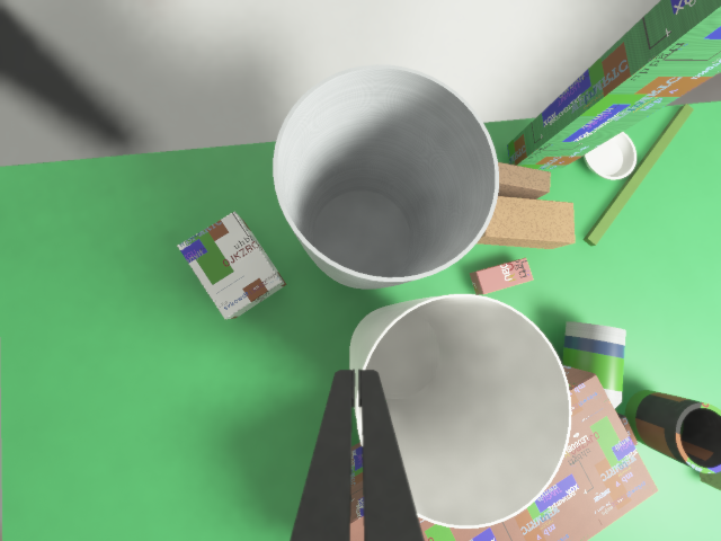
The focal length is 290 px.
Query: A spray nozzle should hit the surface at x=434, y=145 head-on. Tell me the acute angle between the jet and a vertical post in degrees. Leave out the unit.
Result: 89
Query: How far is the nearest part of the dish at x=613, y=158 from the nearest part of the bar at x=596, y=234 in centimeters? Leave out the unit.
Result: 0.8
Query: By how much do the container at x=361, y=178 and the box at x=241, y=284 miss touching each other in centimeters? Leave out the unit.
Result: 3.8
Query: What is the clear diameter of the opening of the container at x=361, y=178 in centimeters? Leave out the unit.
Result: 12.0
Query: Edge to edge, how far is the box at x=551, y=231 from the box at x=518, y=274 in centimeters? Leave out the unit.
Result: 1.5
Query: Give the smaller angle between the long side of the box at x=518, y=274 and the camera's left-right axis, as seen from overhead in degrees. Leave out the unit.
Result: 16
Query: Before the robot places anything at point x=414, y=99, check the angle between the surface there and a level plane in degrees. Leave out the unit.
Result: 90
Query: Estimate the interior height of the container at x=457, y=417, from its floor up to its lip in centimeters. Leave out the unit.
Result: 16.5
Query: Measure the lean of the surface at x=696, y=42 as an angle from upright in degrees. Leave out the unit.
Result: 0
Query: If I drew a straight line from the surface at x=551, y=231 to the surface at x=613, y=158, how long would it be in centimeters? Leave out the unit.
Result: 16.0
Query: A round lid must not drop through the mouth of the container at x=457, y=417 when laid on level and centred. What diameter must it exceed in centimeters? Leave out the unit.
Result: 10.4
